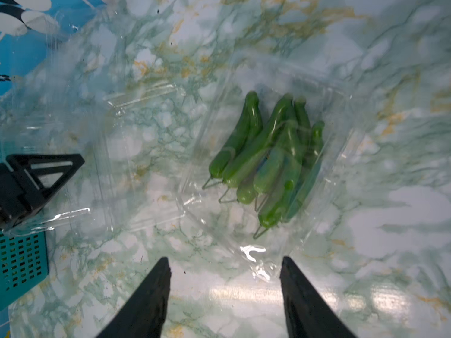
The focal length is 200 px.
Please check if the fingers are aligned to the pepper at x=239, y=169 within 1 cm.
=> no
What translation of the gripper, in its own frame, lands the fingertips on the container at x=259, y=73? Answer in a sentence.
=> Using the gripper's own axes, the move from the fingertips to the container at x=259, y=73 is 5 cm right, 6 cm up and 19 cm forward.
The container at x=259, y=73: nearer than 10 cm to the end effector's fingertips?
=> no
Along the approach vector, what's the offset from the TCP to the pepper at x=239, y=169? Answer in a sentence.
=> The remaining forward travel before the fingers are even with the pepper at x=239, y=169 is 11 cm.
